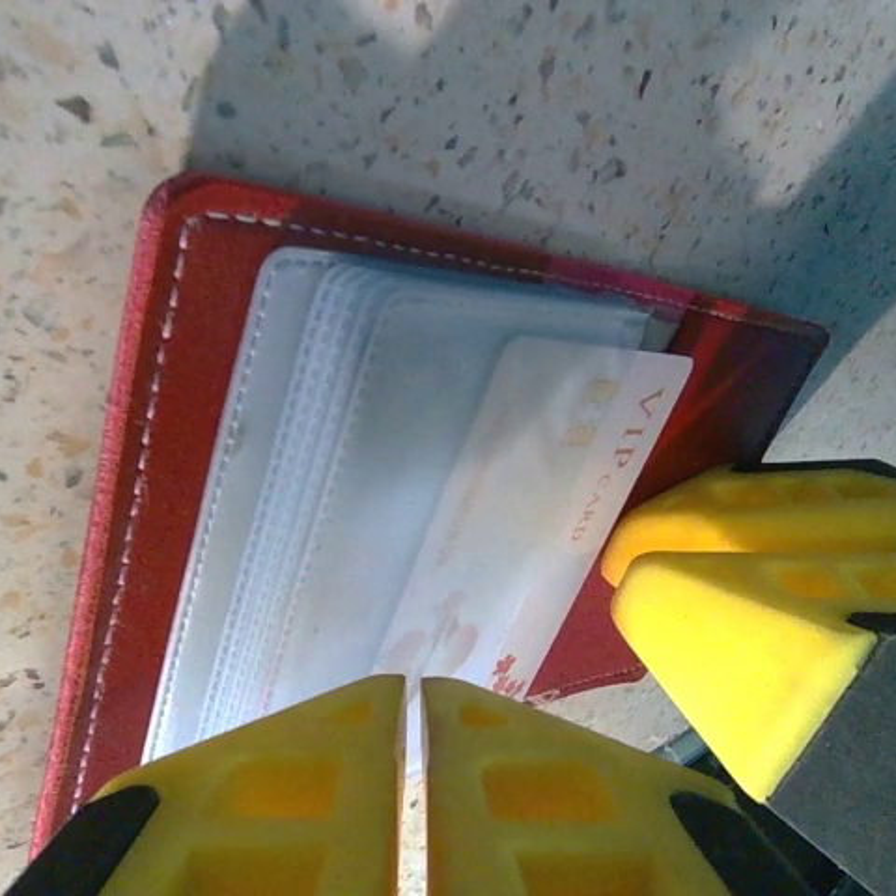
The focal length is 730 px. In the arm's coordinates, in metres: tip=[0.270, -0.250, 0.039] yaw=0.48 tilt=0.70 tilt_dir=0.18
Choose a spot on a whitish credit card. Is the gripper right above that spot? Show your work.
Whitish credit card: at (553, 504)
Going straight down, the gripper lands at: (346, 638)
Error right in the picture ≈ 0.042 m
Error up in the picture ≈ 0.002 m
Picture right, in the arm's axes = (cos(yaw), sin(yaw)) = (cos(0.48), sin(0.48)) = (0.887, 0.462)
Picture up, in the arm's axes = (-sin(yaw), cos(yaw)) = (-0.462, 0.887)
Move = error right × picture right + error up × picture up = 0.042 × (0.887, 0.462) + 0.002 × (-0.462, 0.887) = (0.036, 0.021) m
Target = tip + move = (0.270, -0.250) + (0.036, 0.021) = (0.306, -0.229) m
Distance to move = √(0.036² + 0.021²) = 0.042 m
Lined up (within 0.02 m)? 0.042 ≥ 0.02, so no
